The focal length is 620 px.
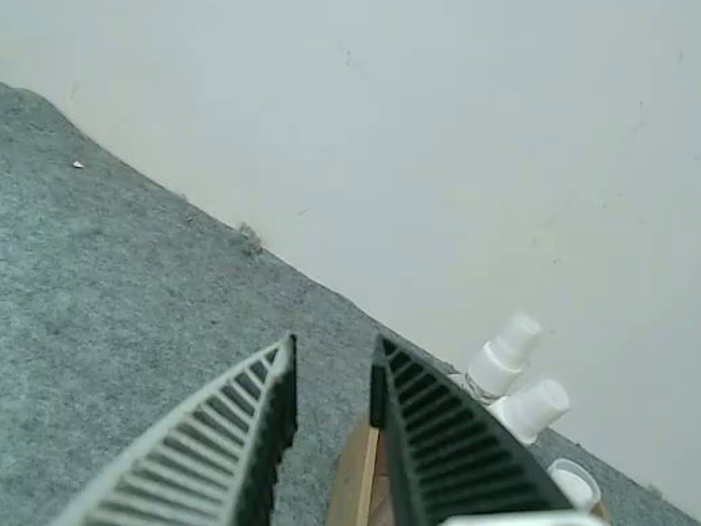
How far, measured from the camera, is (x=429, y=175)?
0.527 m

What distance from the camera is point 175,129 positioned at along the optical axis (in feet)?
1.892

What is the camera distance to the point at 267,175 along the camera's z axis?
57.3cm

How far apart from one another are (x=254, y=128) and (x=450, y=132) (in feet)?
0.585

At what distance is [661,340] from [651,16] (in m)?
0.261

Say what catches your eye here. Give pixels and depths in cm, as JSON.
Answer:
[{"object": "pale wall", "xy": [477, 90], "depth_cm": 48.1}]

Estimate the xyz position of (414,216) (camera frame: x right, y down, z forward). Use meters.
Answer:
(0.057, -0.042, 0.548)

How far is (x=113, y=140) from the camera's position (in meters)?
0.600

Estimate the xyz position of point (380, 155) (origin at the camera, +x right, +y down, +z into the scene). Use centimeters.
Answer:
(2.6, -9.4, 53.3)

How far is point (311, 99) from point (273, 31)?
63mm

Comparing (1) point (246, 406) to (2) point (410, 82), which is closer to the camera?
(1) point (246, 406)

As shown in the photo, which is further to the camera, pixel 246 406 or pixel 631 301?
pixel 631 301

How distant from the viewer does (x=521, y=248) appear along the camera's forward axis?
0.529 meters

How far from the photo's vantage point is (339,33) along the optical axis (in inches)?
19.48

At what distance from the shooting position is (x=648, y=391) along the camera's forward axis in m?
0.544

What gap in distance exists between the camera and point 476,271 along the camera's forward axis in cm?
55.2

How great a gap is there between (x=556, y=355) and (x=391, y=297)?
0.524 feet
